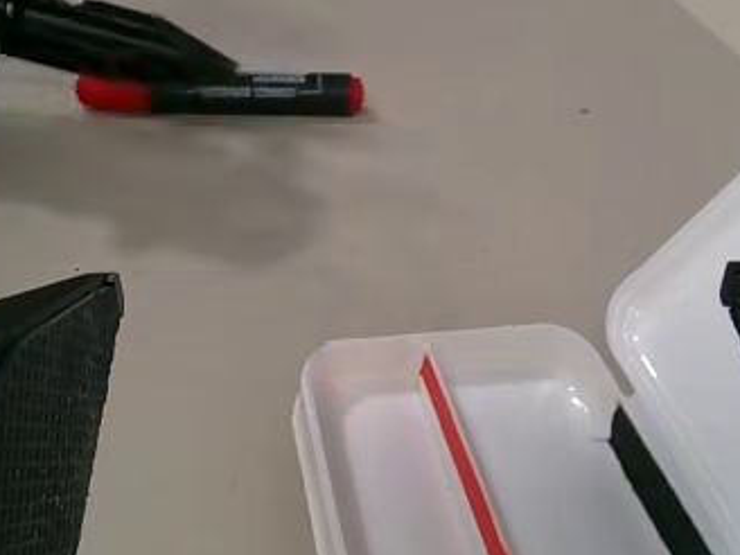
does point (154, 195) sit closer to the lens than point (328, 310) does
Return a boolean.
False
the depth at point (404, 517)? Tell me briefly.
Looks like 226 millimetres.
Please report the distance between the lens and point (463, 256). Tell me briefly.
It's roughly 318 millimetres from the lens.
Can you tell how far point (321, 289) is from the camera? Tell me briefly.
299 millimetres from the camera.
